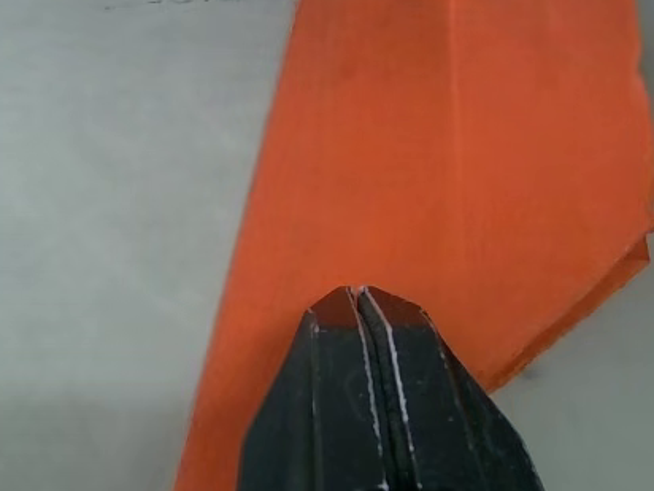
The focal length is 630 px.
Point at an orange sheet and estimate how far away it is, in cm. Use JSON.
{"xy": [457, 156], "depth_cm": 12.1}
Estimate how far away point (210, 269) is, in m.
0.106
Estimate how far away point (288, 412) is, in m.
0.069
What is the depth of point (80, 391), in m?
0.095
